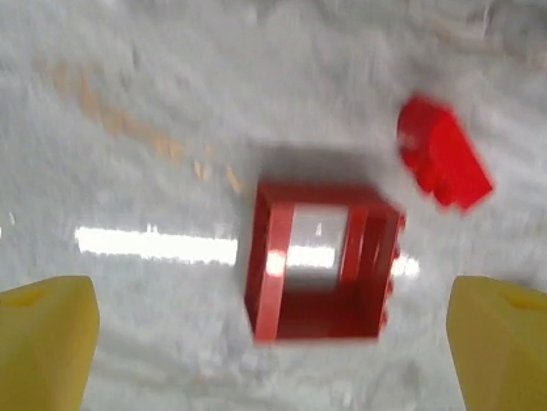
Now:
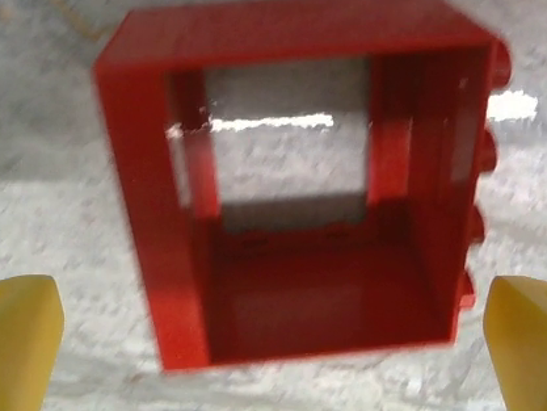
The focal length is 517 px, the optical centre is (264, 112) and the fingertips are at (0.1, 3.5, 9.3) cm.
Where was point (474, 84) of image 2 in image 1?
[391, 227]
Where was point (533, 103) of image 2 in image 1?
[413, 240]
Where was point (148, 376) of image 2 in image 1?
[205, 378]
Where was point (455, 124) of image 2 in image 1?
[384, 243]
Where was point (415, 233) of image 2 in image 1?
[360, 295]
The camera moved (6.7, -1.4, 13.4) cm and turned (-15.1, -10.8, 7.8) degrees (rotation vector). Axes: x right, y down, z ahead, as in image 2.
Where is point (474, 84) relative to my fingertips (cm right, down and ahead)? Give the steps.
In image 1: (391, 227)
Lens distortion: small, but the parallax is too slight for a reliable depth
Depth by eye ≈ 7.9 cm
Right of the camera = (x - centre x) · depth / focal length = (474 - 264) · 7.9 / 517 = 3.2 cm
Down from the camera = (y - centre y) · depth / focal length = (84 - 112) · 7.9 / 517 = -0.4 cm
From the fingertips = (right, down, depth) - fingertips = (3.2, -0.4, 7.9) - (0.1, 3.5, 9.3) = (3.1, -3.9, -1.4) cm
Would closing now pinch that exact spot? no
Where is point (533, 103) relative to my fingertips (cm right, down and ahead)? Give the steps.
In image 1: (413, 240)
Lens distortion: small, but the parallax is too slight for a reliable depth
Depth by eye ≈ 11.3 cm
Right of the camera = (x - centre x) · depth / focal length = (533 - 264) · 11.3 / 517 = 5.9 cm
Down from the camera = (y - centre y) · depth / focal length = (103 - 112) · 11.3 / 517 = -0.2 cm
From the fingertips = (right, down, depth) - fingertips = (5.9, -0.2, 11.3) - (0.1, 3.5, 9.3) = (5.8, -3.7, 2.0) cm
Would closing now pinch that exact spot? no
